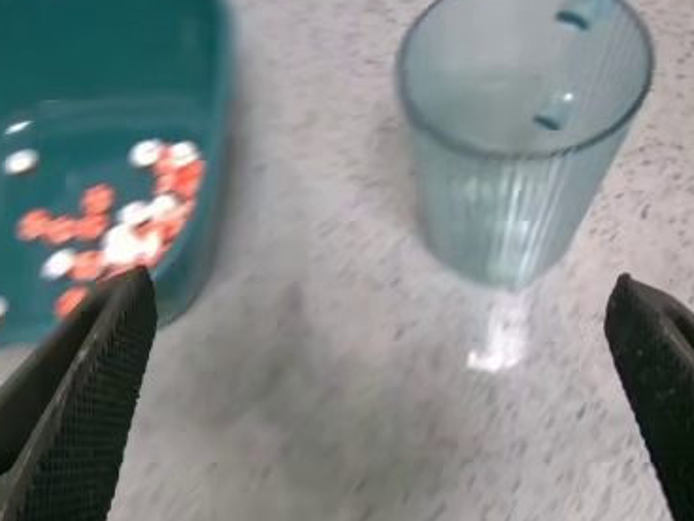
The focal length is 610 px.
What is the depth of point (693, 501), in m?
0.091
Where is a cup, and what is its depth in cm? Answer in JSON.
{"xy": [523, 57], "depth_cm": 24.0}
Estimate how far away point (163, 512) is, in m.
0.274
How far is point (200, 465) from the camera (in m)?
0.279
